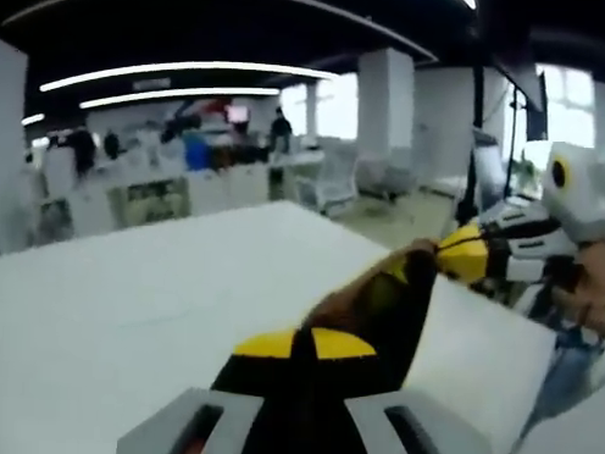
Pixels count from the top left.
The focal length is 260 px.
Find which of the point at <133, 349> and the point at <408, 106> lies farther from the camera.
point at <408, 106>
Checking: how far is the point at <378, 215> from my camera right now in centimetres? Digits only.
340
please estimate depth for the white tabletop at <120, 324>
I need it in centimetres. Digits only.
41
Give the depth of the point at <440, 81> relative to the camera. I need it in centimetres. Digits only.
372
Tell me how far into the scene the point at <395, 114> sits, measured from the camera. I need it in centimetres. Digits only.
377
Report the depth value at the point at <270, 88>. I need it in centimetres. Digits only.
546
